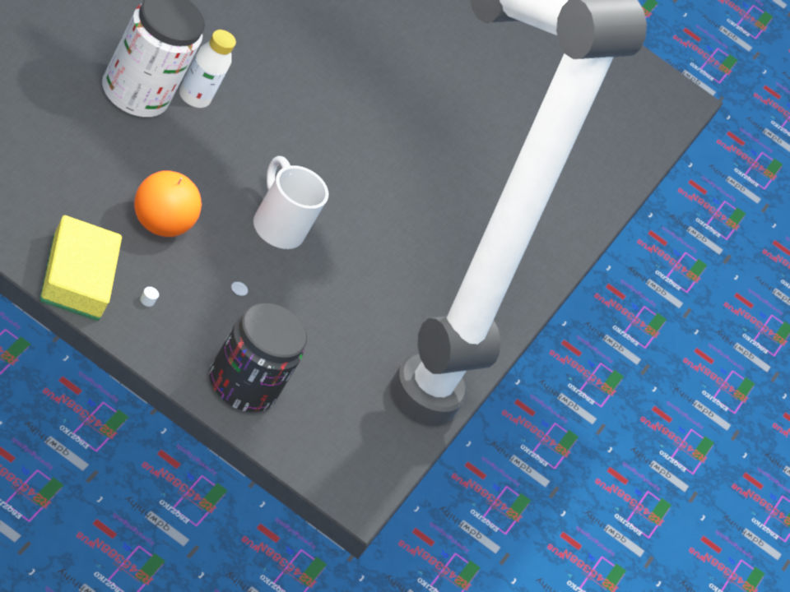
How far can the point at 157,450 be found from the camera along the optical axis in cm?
472.5

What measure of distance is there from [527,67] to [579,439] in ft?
3.51

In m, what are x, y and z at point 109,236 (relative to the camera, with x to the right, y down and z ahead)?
(-0.334, -0.070, 3.624)

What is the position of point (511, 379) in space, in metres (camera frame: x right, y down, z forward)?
(0.193, 0.138, 5.141)

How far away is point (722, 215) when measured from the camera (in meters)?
5.64

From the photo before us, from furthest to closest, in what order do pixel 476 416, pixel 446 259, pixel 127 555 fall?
pixel 476 416
pixel 127 555
pixel 446 259

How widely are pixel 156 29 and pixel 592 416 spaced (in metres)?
1.64

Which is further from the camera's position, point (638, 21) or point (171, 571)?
point (171, 571)

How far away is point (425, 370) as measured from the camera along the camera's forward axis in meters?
3.66

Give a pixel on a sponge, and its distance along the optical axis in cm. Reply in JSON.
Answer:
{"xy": [81, 268], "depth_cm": 357.3}

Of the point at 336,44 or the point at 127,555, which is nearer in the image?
the point at 336,44

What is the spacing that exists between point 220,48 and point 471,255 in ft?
1.35

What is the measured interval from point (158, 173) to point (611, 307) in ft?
5.91

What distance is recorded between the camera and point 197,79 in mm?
3854

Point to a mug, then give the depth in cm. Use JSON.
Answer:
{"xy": [289, 205], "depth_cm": 373.1}

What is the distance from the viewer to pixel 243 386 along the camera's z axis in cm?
354.6

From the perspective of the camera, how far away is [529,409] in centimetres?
511.3

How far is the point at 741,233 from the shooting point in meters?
5.63

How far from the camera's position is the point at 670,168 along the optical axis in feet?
13.74
